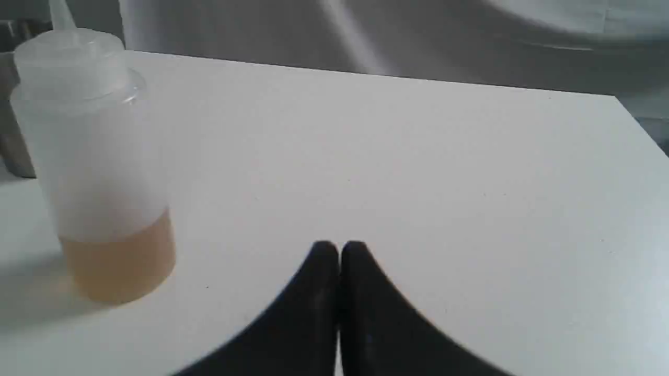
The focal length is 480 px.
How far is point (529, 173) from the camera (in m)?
0.49
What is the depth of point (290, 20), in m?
1.29
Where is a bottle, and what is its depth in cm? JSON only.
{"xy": [99, 173], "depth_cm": 27.2}
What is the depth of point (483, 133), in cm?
55.1
